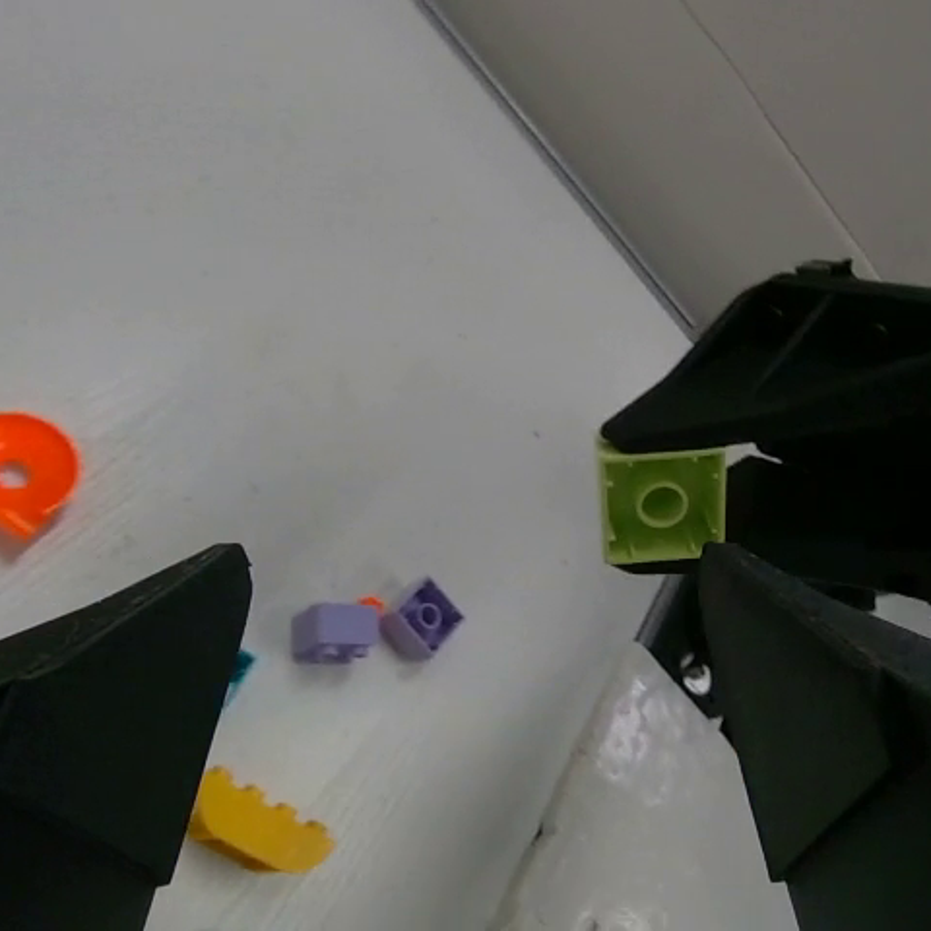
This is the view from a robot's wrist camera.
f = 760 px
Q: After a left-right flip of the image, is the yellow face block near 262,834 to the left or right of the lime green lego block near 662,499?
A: right
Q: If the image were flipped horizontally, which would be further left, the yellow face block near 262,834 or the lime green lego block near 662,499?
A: the lime green lego block
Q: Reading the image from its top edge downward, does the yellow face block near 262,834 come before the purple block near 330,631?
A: no
